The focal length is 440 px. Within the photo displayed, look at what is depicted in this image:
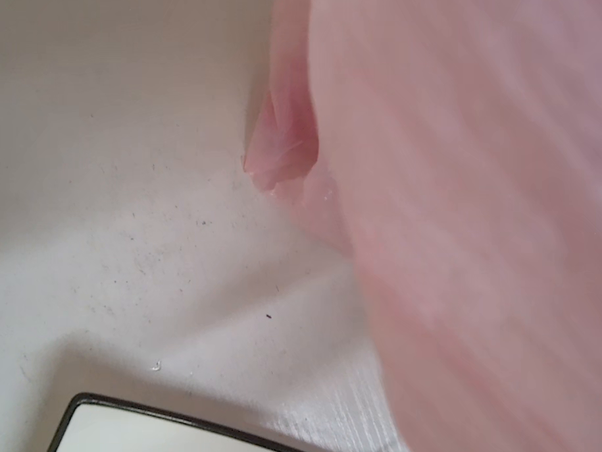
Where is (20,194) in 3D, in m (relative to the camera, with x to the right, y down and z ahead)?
(-0.126, -0.013, 0.183)

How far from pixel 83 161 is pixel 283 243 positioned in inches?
4.28

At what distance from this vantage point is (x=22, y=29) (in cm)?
19.1

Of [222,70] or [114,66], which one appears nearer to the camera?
[114,66]

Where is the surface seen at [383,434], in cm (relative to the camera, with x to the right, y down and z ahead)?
(4.6, 11.4, 26.1)

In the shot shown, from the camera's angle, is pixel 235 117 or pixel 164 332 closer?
pixel 164 332

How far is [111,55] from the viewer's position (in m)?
0.209

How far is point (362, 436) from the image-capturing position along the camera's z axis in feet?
0.832

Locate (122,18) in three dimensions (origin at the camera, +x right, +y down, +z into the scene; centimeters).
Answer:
(-9.0, -9.6, 21.4)

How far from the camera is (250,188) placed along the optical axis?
236mm

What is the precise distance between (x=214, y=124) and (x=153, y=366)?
0.388 ft

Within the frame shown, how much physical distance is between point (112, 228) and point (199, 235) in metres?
0.042

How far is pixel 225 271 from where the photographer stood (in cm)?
22.4

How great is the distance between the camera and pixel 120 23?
8.39 inches

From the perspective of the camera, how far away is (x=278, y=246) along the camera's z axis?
0.241 metres

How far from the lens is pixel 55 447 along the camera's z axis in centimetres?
16.1

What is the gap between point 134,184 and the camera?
0.207 metres

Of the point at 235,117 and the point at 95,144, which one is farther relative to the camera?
the point at 235,117

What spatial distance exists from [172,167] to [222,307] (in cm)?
7.1

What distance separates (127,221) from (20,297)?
2.20 inches

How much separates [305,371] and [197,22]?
184 mm
